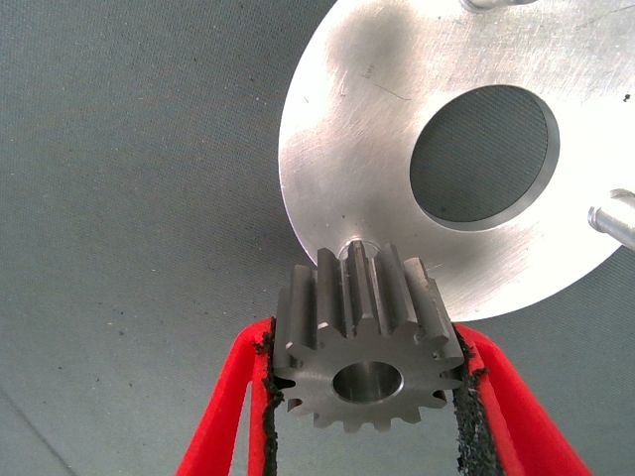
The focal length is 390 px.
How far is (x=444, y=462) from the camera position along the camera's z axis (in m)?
0.223

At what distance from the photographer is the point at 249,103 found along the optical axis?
12.1 centimetres

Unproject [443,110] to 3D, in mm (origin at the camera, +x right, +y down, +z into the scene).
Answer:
(39, -43, 126)

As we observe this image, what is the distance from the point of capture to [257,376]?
77 mm

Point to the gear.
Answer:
(367,362)

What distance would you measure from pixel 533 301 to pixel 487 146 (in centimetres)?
7.2

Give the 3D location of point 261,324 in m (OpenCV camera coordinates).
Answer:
(-0.014, 0.019, 0.086)

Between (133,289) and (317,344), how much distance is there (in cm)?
10.8

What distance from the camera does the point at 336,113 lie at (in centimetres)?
12.1

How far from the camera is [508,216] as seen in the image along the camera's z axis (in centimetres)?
14.4

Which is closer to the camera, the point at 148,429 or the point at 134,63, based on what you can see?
the point at 134,63

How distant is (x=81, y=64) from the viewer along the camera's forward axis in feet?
0.376

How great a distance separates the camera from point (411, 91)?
119 millimetres

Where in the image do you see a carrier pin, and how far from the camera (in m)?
(356, 249), 0.091 m

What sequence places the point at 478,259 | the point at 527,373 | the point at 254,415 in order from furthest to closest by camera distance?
the point at 527,373 > the point at 478,259 > the point at 254,415

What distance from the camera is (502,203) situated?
0.144 m

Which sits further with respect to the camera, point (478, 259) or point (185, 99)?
point (478, 259)

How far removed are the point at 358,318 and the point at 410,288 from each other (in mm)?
17

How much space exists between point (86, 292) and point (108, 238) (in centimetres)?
2.9
